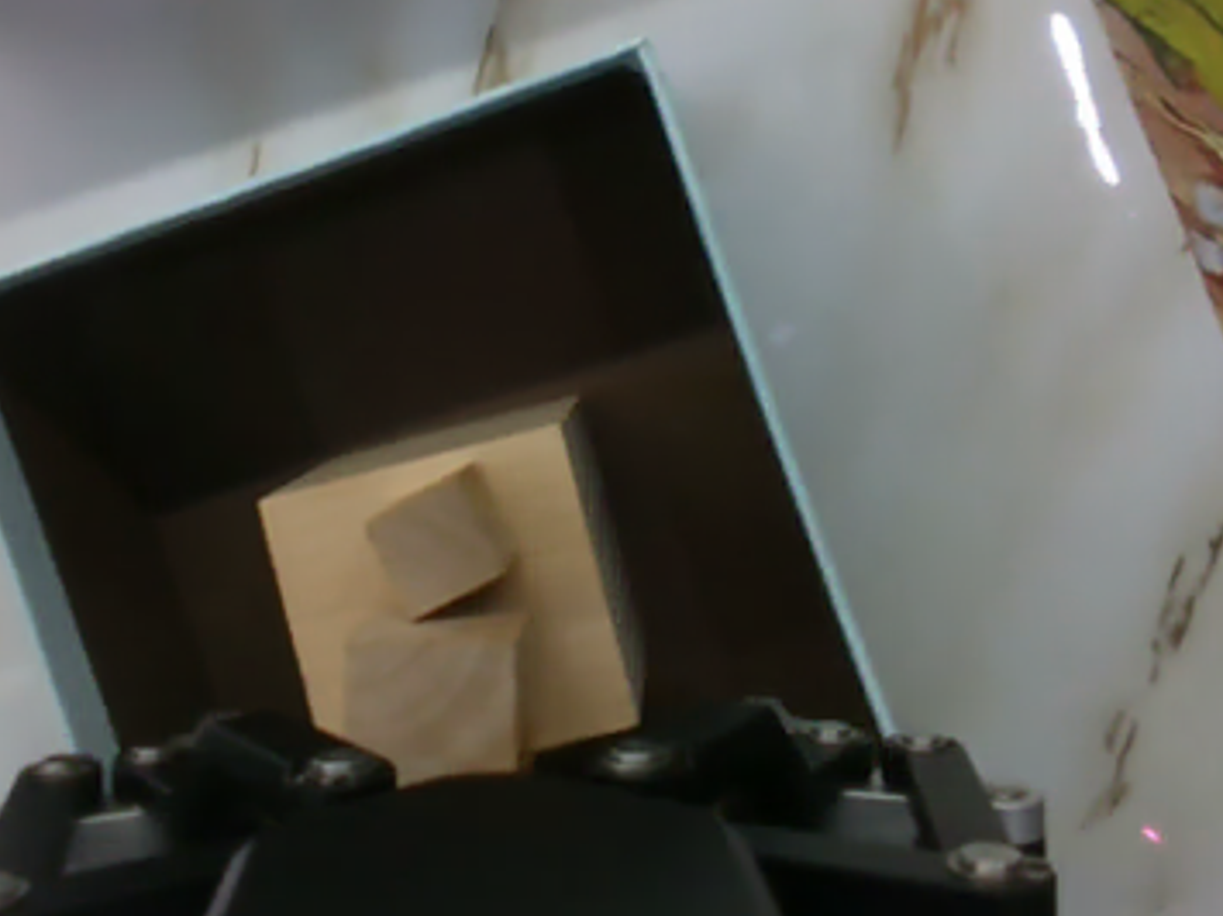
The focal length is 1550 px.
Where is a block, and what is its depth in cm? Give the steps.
Pixel: (435, 600)
Edges: (384, 572), (498, 515)
Span in pixels = √((498 - 384)² + (572 - 515)²) = 127 px
Actual span ≈ 2.3 cm
Distance from the camera = focal length × actual span / span in pixels = 1550 × 2.3 / 127 = 28.1 cm
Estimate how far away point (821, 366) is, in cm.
34.2
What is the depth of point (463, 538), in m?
0.277
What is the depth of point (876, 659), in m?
0.343
